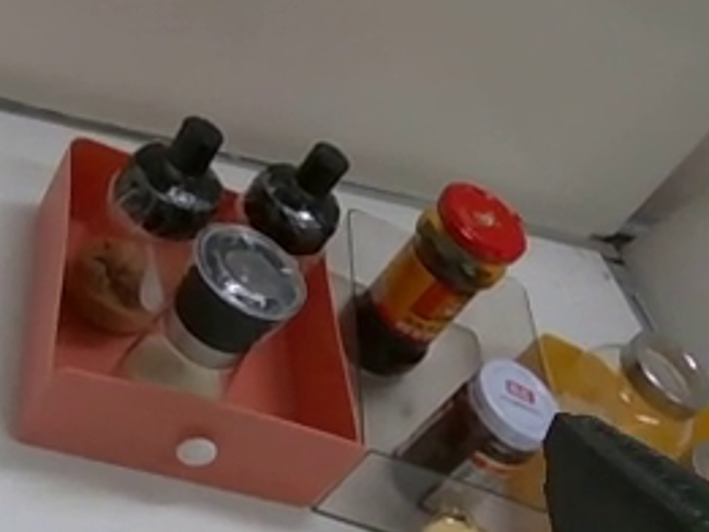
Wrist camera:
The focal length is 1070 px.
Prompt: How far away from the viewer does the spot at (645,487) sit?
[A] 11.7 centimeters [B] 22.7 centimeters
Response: [A] 11.7 centimeters

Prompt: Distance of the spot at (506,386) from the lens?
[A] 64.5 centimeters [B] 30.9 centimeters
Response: [A] 64.5 centimeters

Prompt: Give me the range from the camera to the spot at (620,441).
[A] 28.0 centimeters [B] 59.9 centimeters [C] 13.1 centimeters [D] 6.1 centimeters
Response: [C] 13.1 centimeters

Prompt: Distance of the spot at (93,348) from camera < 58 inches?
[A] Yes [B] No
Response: [A] Yes

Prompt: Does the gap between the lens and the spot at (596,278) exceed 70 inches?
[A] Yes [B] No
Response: [B] No

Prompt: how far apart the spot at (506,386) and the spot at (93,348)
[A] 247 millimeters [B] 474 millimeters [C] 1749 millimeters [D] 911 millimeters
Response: [A] 247 millimeters

